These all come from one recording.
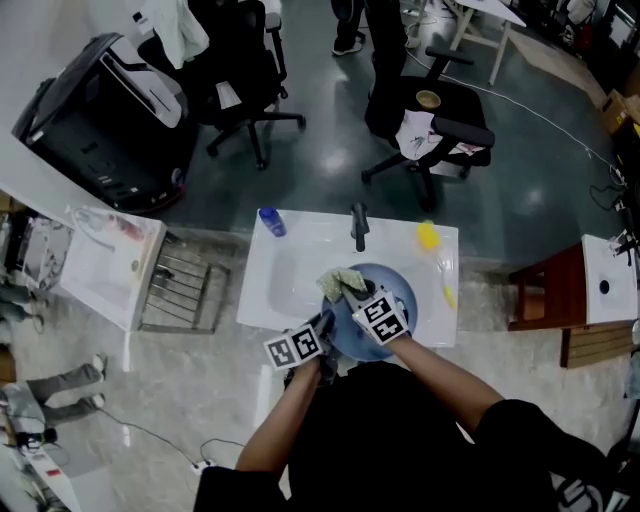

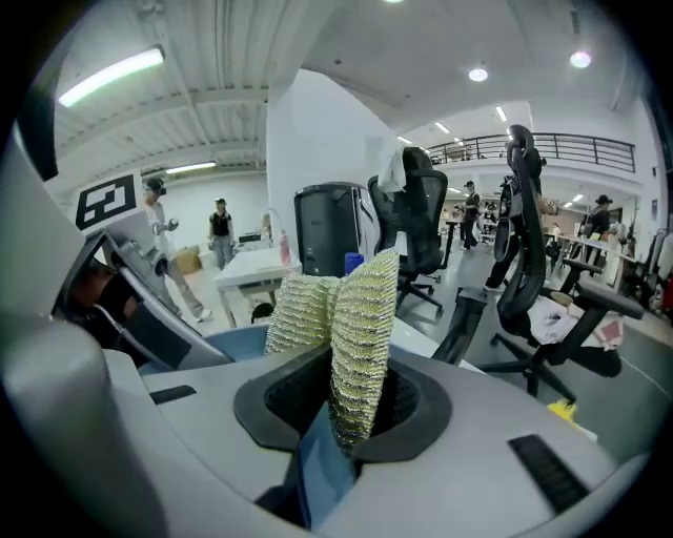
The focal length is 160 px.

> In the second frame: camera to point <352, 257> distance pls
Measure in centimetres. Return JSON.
{"result_cm": 37.4}
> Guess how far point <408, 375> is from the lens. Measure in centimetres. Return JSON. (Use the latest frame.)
{"result_cm": 6.4}
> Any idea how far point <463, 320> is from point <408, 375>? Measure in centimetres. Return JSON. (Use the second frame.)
{"result_cm": 18.7}
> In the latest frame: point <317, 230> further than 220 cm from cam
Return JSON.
{"result": false}
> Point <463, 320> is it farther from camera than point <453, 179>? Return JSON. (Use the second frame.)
{"result": false}
